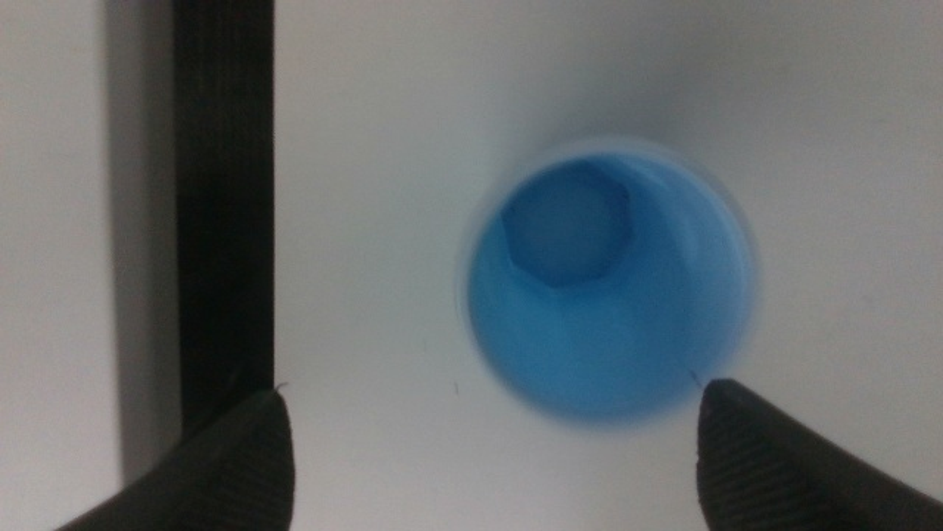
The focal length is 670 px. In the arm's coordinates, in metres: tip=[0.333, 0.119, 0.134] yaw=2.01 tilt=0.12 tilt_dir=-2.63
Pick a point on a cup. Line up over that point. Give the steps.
Cup: at (612, 280)
Where the gripper would land: (489, 262)
Error right in the picture ≈ 0.041 m
Error up in the picture ≈ -0.006 m
Picture right, in the arm's axes = (cos(yaw), sin(yaw)) = (cos(2.01), sin(2.01)) = (-0.425, 0.905)
Picture up, in the arm's axes = (-sin(yaw), cos(yaw)) = (-0.905, -0.425)
Move = error right · picture right + error up · picture up = 0.041 · (-0.425, 0.905) + (-0.006) · (-0.905, -0.425) = (-0.012, 0.040) m
Goal = tip + move = (0.333, 0.119) + (-0.012, 0.040) = (0.321, 0.159) m
Length of the move = √((-0.012)² + 0.040²) = 0.042 m
Lined up before the move (within 0.02 m)? 0.042 ≥ 0.02, so no
